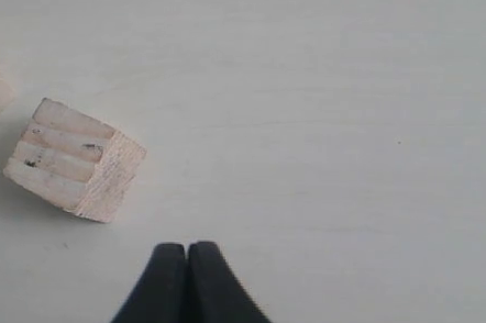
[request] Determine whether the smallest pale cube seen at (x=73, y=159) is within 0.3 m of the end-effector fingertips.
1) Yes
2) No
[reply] 1
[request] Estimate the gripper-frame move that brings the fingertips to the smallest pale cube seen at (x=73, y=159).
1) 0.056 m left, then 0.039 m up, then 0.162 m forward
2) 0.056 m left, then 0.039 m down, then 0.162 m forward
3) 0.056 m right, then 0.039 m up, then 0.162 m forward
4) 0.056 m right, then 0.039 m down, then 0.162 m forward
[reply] 2
